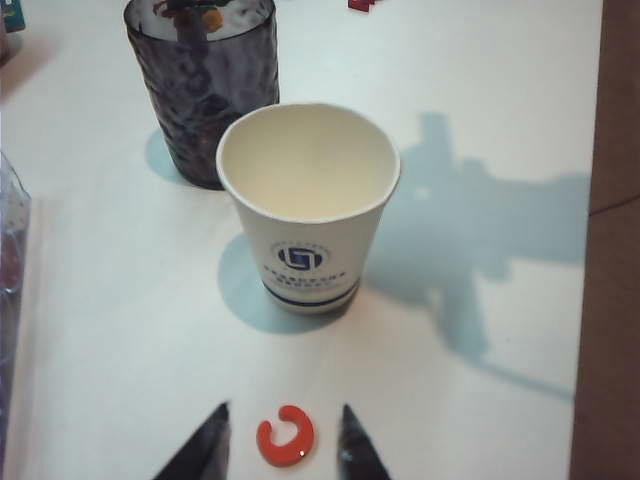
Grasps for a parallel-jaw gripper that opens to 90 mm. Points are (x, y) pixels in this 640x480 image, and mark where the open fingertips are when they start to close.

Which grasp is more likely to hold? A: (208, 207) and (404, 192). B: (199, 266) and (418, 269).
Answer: A

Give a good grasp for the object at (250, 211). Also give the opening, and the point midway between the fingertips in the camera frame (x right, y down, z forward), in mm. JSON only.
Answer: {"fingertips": [[208, 204], [409, 204]], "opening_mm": 90, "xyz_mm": [-8, -16, 203]}

